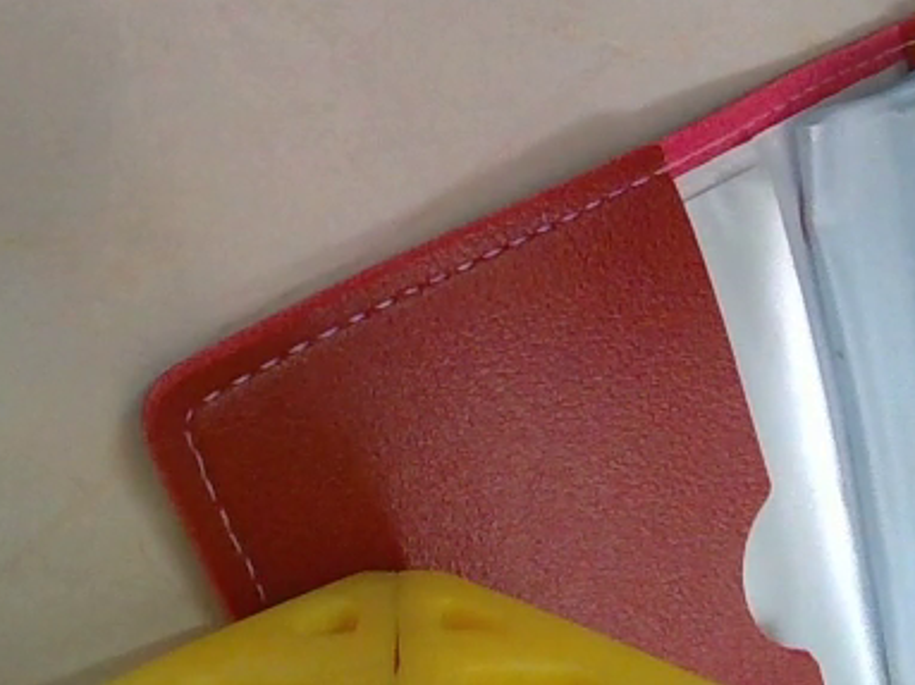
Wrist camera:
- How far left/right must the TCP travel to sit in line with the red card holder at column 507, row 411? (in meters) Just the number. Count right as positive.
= 0.011
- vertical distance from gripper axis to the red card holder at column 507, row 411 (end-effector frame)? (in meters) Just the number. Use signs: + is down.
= -0.019
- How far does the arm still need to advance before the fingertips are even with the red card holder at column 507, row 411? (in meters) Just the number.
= 0.009
